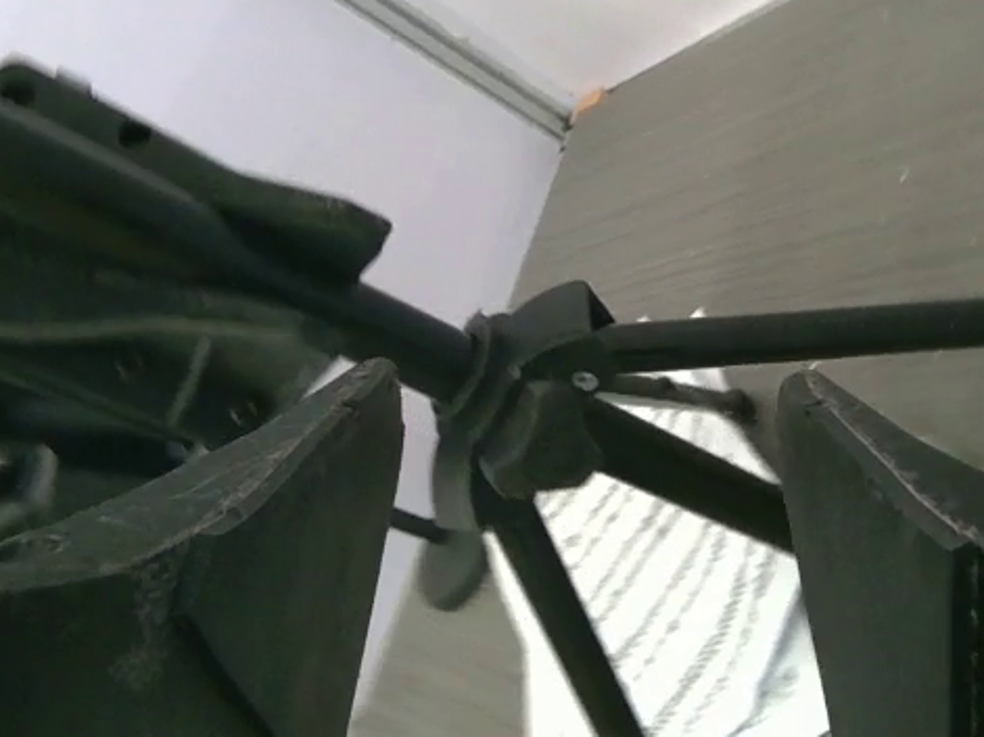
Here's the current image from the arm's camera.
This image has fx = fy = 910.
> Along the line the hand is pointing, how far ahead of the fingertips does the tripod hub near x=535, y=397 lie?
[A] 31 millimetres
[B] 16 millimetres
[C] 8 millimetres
A
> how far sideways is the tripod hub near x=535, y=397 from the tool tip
Left: 13 millimetres.
